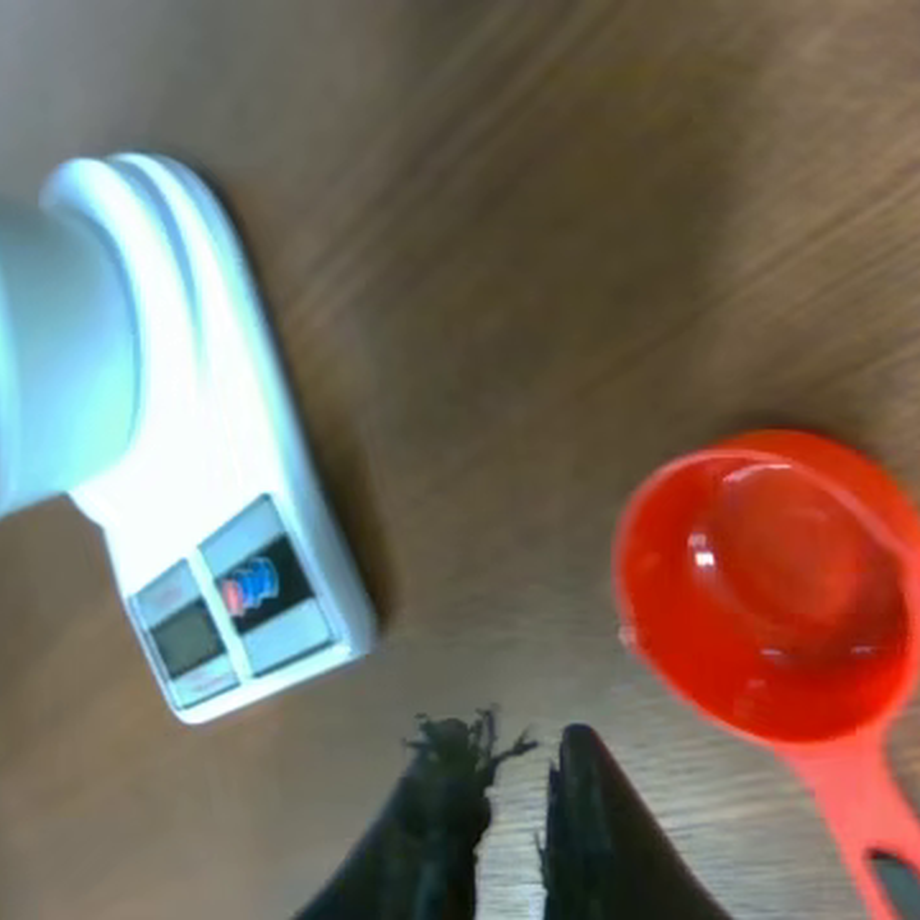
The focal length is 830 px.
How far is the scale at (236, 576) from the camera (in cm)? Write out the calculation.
Actual size ≈ 20.6 cm
Edges: (33, 207), (217, 715)
Size in the image = √((217 − 33)² + (715 − 207)²) = 540 px
Distance from the camera = focal length × actual size / size in the image = 830 × 20.6 / 540 = 31.7 cm
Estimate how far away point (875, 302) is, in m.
0.158
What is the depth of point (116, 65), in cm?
36.7
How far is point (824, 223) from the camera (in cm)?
16.3
